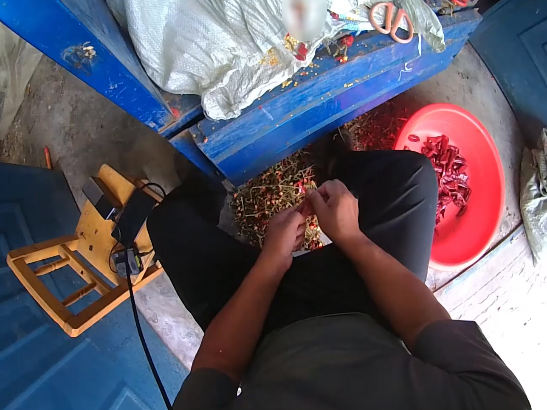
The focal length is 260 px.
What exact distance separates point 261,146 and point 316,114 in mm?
144

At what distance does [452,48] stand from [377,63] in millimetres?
404

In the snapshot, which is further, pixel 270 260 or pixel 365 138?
pixel 365 138

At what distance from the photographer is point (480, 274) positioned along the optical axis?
1.02m

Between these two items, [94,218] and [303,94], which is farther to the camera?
[94,218]

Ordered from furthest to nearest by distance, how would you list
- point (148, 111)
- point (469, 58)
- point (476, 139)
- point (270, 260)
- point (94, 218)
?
point (469, 58) → point (476, 139) → point (94, 218) → point (270, 260) → point (148, 111)

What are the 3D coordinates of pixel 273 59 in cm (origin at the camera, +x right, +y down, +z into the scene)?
(-0.1, -24.3, 38.6)

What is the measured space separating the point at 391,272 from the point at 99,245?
751mm

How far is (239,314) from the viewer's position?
40.6 cm

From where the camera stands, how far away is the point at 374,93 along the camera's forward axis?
0.61 metres

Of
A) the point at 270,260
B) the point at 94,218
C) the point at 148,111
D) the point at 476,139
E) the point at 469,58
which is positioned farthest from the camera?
the point at 469,58

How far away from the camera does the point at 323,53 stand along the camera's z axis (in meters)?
0.40

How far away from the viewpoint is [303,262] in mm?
981

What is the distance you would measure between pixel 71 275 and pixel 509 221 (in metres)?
2.14

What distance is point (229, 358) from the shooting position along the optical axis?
0.36 metres

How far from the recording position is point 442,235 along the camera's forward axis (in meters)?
1.01

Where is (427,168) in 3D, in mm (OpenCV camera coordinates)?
(312, -76, 460)

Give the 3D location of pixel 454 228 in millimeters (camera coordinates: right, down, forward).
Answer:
(852, 103, 1011)

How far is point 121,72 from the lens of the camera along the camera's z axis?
0.20 meters

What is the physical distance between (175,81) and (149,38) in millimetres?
87

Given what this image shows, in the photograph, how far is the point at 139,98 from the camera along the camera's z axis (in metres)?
0.26

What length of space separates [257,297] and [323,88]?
1.304ft

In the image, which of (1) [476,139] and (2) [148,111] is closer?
(2) [148,111]
